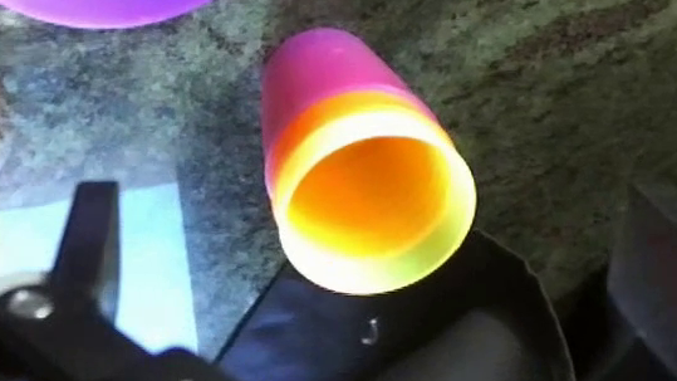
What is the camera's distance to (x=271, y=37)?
0.44m

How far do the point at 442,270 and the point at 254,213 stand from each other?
4.54 inches

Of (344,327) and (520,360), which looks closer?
(520,360)

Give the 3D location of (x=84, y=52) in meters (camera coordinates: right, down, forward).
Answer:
(-0.121, -0.066, 0.425)

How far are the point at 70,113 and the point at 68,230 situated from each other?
325 millimetres

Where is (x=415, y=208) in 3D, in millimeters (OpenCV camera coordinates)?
(31, 7, 396)

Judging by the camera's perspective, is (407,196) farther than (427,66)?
No

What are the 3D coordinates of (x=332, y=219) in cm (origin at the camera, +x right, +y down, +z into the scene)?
(-0.4, 1.2, 40.8)

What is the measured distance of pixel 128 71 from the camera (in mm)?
436

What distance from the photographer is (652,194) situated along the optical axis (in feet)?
0.53

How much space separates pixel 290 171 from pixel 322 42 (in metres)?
0.10

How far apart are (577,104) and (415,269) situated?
166 millimetres

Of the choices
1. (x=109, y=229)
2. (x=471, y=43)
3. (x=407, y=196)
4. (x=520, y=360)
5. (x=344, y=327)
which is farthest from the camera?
(x=344, y=327)

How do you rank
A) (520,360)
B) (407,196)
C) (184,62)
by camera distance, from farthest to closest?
1. (520,360)
2. (184,62)
3. (407,196)

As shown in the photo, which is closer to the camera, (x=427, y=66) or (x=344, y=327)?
(x=427, y=66)

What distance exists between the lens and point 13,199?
462mm

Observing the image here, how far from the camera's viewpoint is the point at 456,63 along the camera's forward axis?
1.551 ft

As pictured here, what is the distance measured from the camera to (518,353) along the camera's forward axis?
51.9 cm

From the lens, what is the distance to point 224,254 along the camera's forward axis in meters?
0.51

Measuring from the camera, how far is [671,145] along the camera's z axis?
530 millimetres

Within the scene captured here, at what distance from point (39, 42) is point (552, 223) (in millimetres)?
300

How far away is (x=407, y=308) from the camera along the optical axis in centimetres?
55.7

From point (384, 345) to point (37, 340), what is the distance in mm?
475
